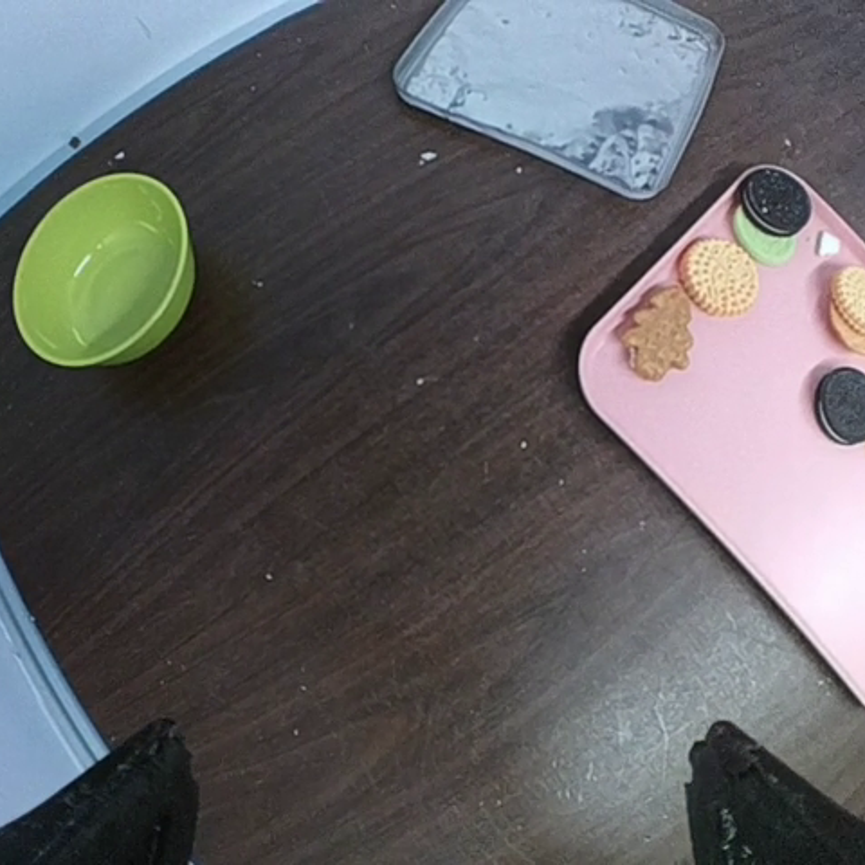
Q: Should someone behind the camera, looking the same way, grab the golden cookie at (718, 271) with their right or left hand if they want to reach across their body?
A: left
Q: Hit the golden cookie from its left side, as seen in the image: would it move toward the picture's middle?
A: no
